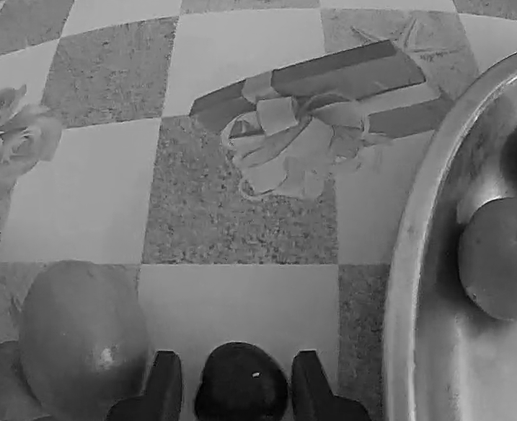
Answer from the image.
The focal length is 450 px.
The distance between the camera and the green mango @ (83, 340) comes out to 11 cm.
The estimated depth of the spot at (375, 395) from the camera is 12 cm.
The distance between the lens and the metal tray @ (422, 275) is 10 cm.
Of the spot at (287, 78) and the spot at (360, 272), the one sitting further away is the spot at (287, 78).
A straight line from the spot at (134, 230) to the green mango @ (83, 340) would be 6 cm long.
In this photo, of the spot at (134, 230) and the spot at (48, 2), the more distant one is the spot at (48, 2).
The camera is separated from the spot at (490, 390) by 12 cm.
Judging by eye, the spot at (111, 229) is 16 cm from the camera.
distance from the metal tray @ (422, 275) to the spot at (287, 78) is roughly 10 cm
